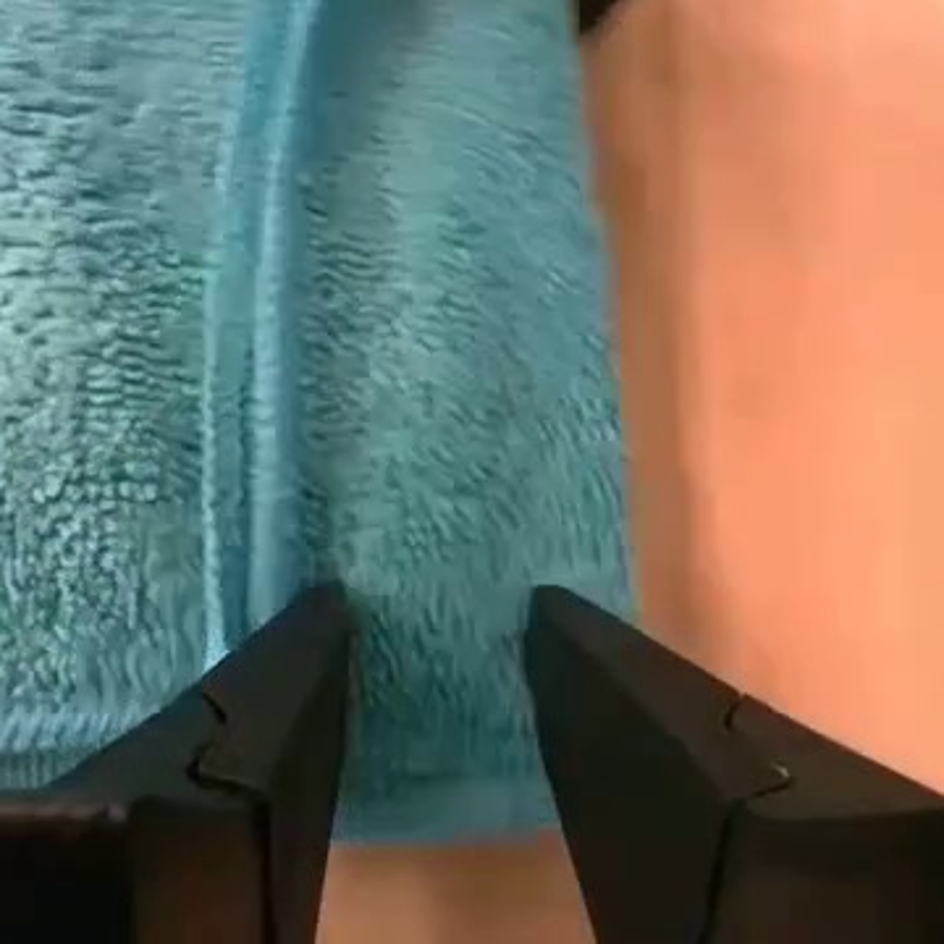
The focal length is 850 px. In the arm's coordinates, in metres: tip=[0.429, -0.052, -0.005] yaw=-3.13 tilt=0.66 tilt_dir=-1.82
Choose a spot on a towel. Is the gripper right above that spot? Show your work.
Towel: at (69, 323)
Spot straight below the gripper: (455, 627)
Offset right in the picture: about -0.052 m
Offset up in the picture: about 0.038 m
Picture right, in the arm's axes = (cos(yaw), sin(yaw)) = (cos(-3.13), sin(-3.13)) = (-1.000, -0.012)
Picture up, in the arm's axes = (-sin(yaw), cos(yaw)) = (0.012, -1.000)
Move = offset right * picture right + offset up * picture up = -0.052 * (-1.000, -0.012) + 0.038 * (0.012, -1.000) = (0.052, -0.037) m
Goal = tip + move = (0.429, -0.052) + (0.052, -0.037) = (0.481, -0.089) m
Length of the move = sqrt(0.052^2 + (-0.037)^2) = 0.064 m
Lined up (within 0.02 m)? 0.064 >= 0.02, so no
